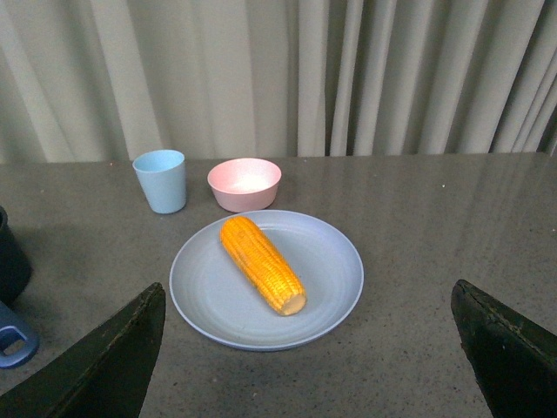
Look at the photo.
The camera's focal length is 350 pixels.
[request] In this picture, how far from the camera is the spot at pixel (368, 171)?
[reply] 66.9 centimetres
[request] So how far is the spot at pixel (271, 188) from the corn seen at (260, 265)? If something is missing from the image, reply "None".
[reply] 17.9 centimetres
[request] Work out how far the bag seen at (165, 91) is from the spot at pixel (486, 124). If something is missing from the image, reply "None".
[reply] None
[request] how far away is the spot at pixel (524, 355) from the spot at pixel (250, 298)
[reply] 34.0 centimetres
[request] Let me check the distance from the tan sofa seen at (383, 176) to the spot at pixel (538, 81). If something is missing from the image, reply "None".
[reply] None
